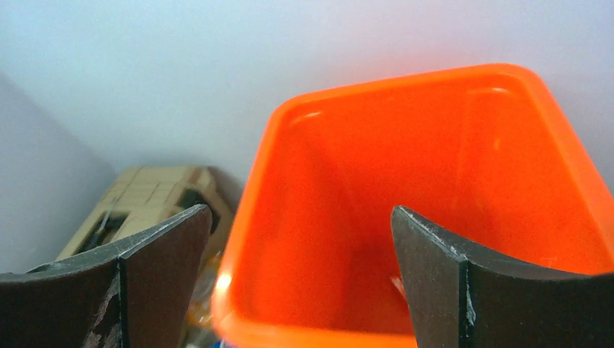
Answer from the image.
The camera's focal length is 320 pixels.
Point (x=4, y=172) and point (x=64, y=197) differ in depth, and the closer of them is point (x=4, y=172).
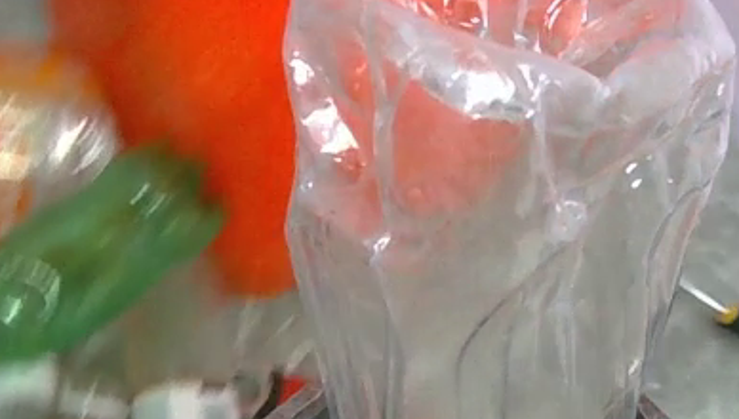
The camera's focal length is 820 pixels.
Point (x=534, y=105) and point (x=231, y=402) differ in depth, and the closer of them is point (x=534, y=105).
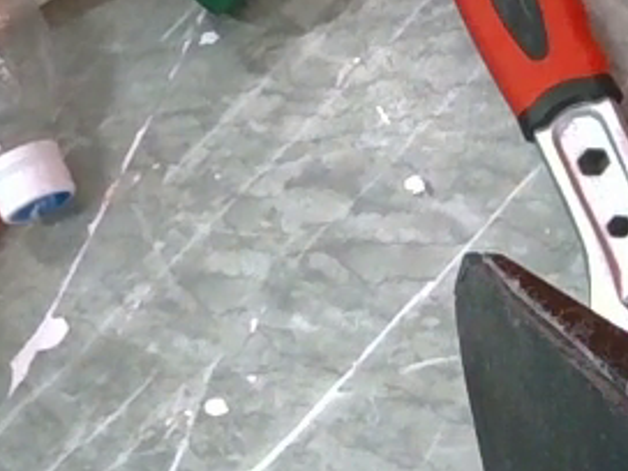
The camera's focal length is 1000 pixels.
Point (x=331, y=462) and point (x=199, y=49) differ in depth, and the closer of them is point (x=331, y=462).
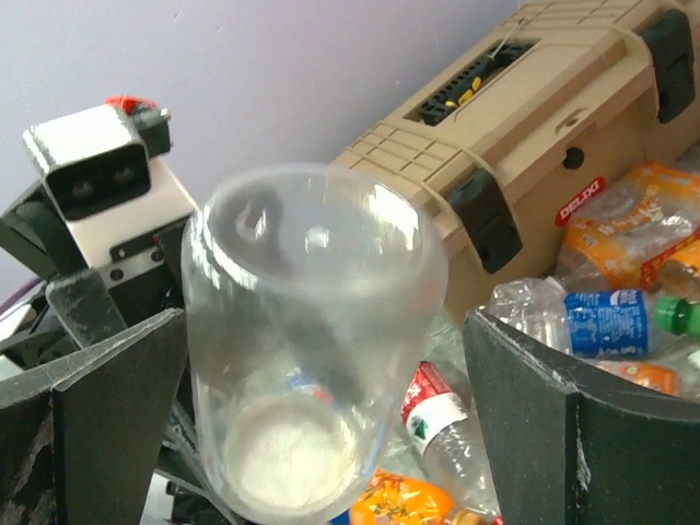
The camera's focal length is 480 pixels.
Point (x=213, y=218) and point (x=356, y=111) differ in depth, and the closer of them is point (x=213, y=218).
